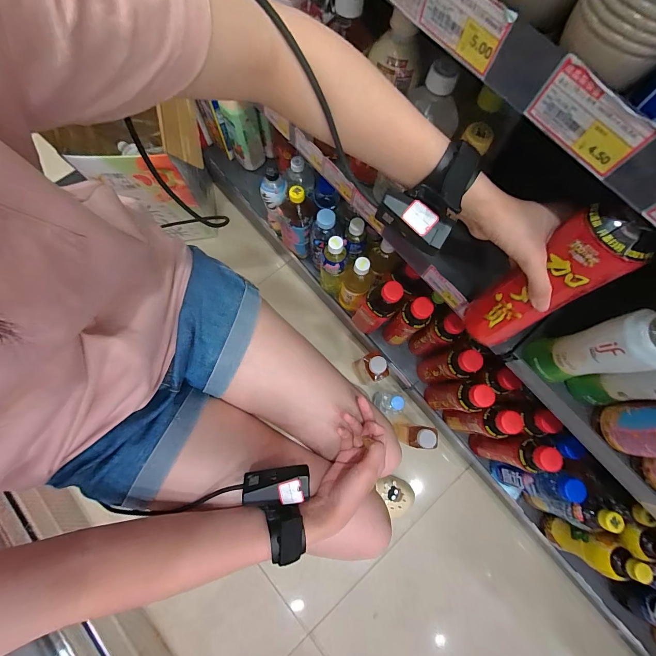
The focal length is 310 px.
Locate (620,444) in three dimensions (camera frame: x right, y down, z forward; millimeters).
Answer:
(358, 144, 385)

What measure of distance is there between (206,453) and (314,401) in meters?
0.138

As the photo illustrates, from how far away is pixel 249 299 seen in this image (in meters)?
0.409

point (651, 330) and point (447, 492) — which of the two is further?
point (447, 492)

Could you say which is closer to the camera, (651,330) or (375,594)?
(651,330)

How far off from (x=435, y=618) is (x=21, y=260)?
3.446ft

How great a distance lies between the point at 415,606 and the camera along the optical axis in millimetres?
786

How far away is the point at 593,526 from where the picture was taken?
0.543 metres

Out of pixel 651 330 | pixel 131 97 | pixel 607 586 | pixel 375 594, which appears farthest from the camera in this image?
pixel 375 594

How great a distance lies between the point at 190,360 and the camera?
0.370 m

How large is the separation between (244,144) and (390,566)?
118.2cm

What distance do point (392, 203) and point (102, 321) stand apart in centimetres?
28.9

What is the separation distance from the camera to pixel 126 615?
793mm

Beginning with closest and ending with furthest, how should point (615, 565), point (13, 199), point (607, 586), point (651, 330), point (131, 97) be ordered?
1. point (13, 199)
2. point (131, 97)
3. point (651, 330)
4. point (615, 565)
5. point (607, 586)

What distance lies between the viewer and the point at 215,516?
1.068ft

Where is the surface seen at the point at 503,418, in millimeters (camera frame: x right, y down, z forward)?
(306, 157, 546)

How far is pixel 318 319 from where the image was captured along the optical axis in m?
0.973

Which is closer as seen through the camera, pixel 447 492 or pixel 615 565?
pixel 615 565

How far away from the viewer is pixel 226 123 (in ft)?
2.580

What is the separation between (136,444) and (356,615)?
80.0 cm

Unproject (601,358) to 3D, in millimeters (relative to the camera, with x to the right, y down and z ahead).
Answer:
(287, 32, 329)

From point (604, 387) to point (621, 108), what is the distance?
1.063ft

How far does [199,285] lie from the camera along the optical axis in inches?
14.90
